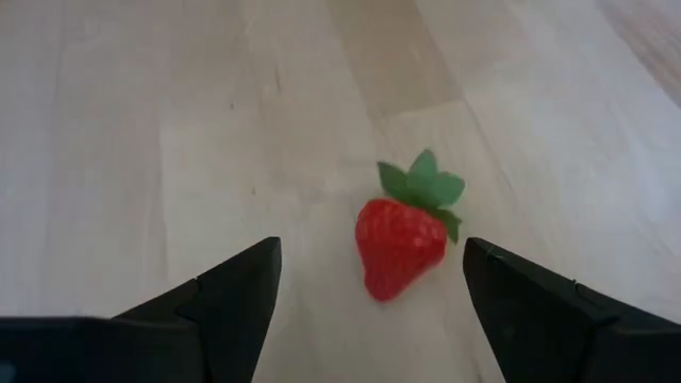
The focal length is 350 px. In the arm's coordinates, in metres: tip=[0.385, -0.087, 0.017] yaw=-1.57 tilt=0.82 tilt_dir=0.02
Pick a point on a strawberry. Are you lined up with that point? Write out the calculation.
Strawberry: at (399, 245)
Spot straight below the gripper: (375, 256)
Offset right in the picture ≈ 0.007 m
Offset up in the picture ≈ 0.002 m
Picture right, in the arm's axes = (cos(yaw), sin(yaw)) = (cos(-1.57), sin(-1.57)) = (0.001, -1.000)
Picture up, in the arm's axes = (-sin(yaw), cos(yaw)) = (1.000, 0.001)
Move = offset right × picture right + offset up × picture up = 0.007 × (0.001, -1.000) + 0.002 × (1.000, 0.001) = (0.002, -0.007) m
Target = tip + move = (0.385, -0.087) + (0.002, -0.007) = (0.387, -0.094) m
Length of the move = √(0.002² + (-0.007)²) = 0.007 m
Lined up (within 0.02 m)? 0.007 < 0.02, so yes
